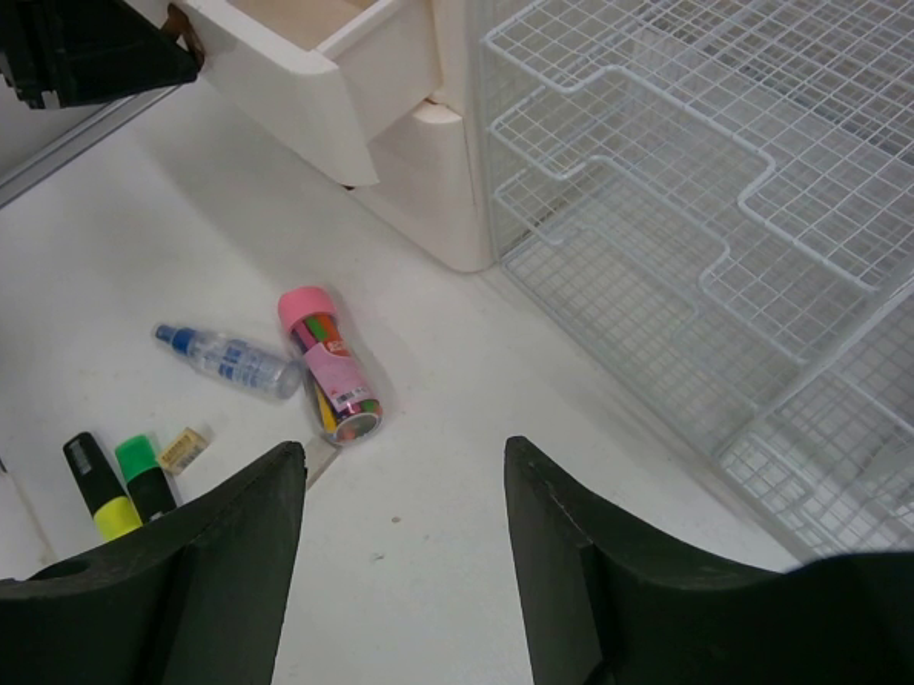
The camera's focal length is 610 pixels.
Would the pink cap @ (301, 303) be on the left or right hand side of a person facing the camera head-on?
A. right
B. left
A
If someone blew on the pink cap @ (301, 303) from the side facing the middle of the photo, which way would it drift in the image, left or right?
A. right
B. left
B
